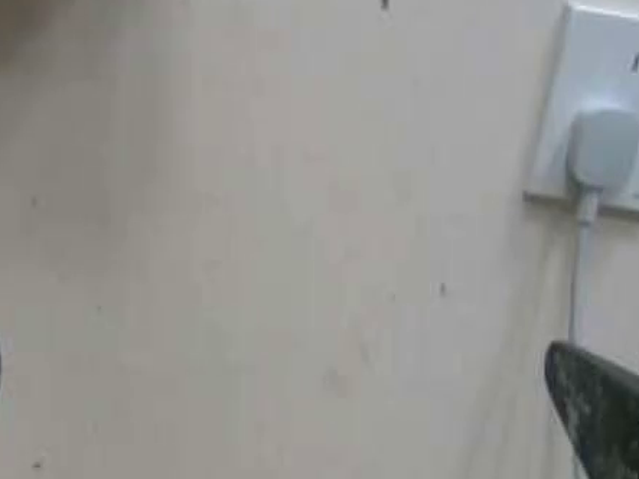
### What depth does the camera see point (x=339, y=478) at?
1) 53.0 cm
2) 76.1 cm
1)

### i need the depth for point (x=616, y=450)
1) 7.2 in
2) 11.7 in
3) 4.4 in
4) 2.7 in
3)

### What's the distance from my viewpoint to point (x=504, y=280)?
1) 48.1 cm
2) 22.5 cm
1)

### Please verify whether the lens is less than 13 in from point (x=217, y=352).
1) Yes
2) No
2)

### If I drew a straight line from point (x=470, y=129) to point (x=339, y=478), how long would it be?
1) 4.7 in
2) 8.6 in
2)

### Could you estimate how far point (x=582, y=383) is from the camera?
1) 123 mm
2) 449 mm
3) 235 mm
1)

